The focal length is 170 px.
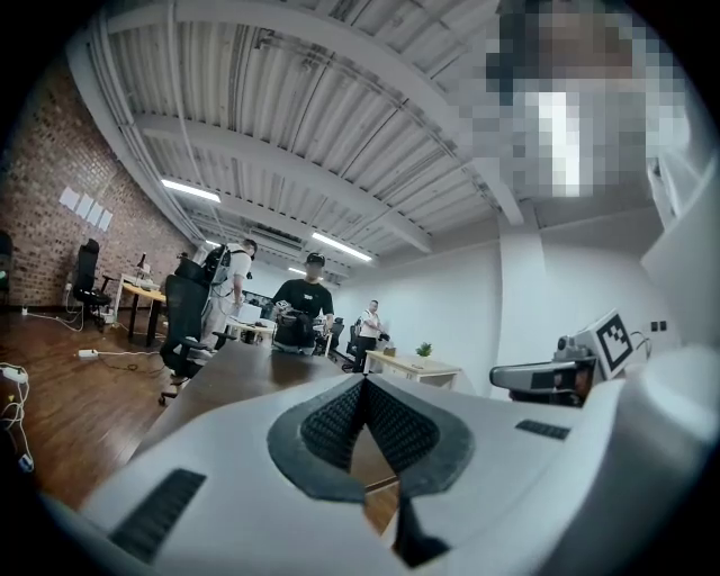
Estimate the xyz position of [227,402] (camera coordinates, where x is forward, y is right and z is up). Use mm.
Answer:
(382, -410, -349)

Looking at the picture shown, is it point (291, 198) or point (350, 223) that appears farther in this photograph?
point (350, 223)

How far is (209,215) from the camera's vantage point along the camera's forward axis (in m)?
3.39

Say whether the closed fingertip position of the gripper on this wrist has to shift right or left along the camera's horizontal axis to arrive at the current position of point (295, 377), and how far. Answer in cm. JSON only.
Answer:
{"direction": "left", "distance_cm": 35.0}

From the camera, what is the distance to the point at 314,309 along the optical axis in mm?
1428

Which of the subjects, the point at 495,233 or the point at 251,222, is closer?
the point at 495,233

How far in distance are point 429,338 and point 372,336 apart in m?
1.05

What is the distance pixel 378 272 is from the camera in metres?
4.21

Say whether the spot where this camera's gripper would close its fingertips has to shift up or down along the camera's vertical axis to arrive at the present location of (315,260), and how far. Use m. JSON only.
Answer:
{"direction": "up", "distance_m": 0.298}

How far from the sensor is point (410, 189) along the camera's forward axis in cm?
211.7

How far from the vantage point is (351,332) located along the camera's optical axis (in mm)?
3768

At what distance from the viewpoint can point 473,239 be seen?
233.6 centimetres

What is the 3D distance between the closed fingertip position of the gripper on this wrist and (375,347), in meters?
3.32

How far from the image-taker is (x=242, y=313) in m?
1.94

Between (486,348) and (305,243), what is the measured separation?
4.57 metres

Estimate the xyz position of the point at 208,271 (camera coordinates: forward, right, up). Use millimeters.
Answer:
(1320, -1486, 168)

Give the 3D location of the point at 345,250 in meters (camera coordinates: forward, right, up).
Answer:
(3.022, -0.279, 0.702)

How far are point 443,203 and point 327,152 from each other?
174.0 centimetres

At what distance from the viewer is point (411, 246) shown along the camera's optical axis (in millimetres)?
3466

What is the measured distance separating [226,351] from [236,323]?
1338 millimetres

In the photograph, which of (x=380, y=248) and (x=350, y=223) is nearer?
(x=350, y=223)

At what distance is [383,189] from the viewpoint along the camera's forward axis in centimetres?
222.6

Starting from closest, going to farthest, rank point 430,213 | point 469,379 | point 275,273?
point 469,379
point 430,213
point 275,273

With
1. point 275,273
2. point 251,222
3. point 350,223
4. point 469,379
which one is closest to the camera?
point 469,379

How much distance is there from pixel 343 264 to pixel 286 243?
1948 mm

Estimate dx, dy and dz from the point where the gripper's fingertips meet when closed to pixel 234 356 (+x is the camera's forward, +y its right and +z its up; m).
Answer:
(0.673, -0.717, -0.323)

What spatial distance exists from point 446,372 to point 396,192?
242.8 cm
